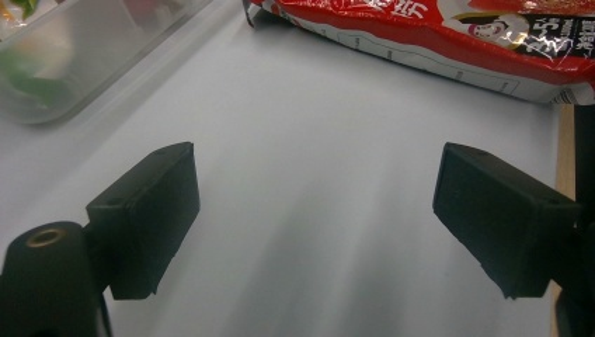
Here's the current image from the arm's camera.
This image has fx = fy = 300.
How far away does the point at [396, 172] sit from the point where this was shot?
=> 14.8 centimeters.
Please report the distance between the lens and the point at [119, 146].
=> Roughly 16.5 centimeters.
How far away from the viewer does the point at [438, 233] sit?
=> It's roughly 12.9 centimeters from the lens.
